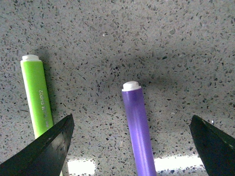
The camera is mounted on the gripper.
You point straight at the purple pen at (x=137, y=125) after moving 0.3 inches to the right and 0.4 inches down.
